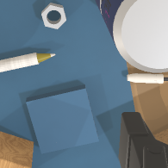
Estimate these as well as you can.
From the viewpoint of this photo, the nut near [51, 22] is 0.351 metres away.
From where the picture was taken, the tile near [62, 119] is about 0.386 metres away.
The image puts the block near [3, 162] at a depth of 0.360 metres.
In this photo, of the plug near [149, 78] and the can near [150, 14], the one closer to the camera is the can.
The point at [51, 47] lies at roughly 0.367 metres from the camera.
